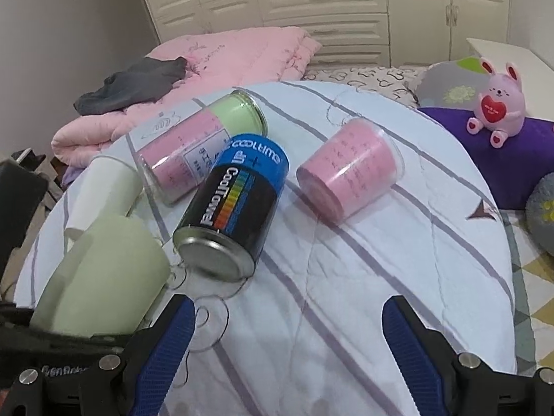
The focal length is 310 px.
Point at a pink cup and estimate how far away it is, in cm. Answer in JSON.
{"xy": [360, 163], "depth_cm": 22.3}
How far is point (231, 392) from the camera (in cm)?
17.3
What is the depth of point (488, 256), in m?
0.203
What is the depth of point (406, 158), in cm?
28.5
